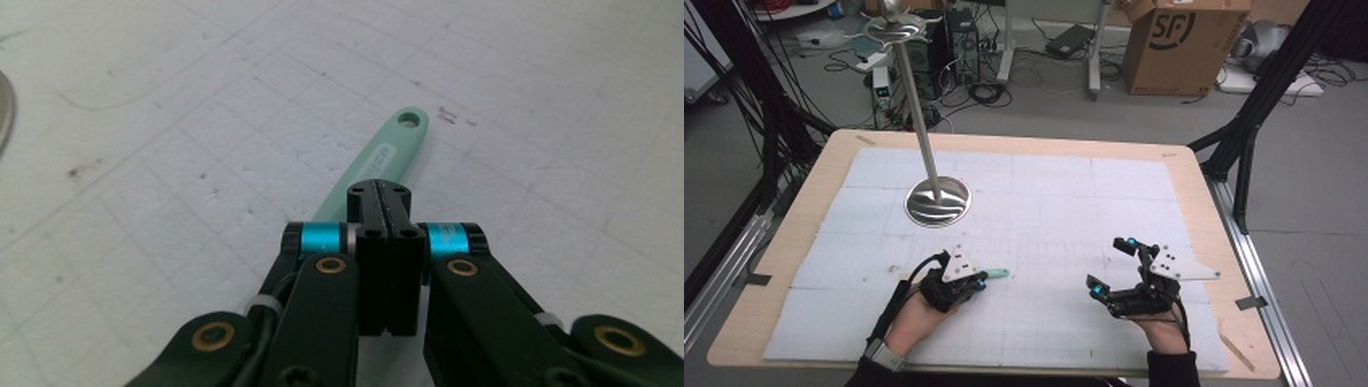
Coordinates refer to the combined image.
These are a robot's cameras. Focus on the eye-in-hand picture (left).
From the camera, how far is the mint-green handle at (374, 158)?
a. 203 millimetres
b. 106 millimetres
b
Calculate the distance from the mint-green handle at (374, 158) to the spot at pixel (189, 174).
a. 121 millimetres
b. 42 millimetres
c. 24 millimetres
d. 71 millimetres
d
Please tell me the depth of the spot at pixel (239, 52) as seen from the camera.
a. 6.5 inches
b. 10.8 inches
a
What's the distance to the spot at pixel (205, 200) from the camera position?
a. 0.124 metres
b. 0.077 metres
a
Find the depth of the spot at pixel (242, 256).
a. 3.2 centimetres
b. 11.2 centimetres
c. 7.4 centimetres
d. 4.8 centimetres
b
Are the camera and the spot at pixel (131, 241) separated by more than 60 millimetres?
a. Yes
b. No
a
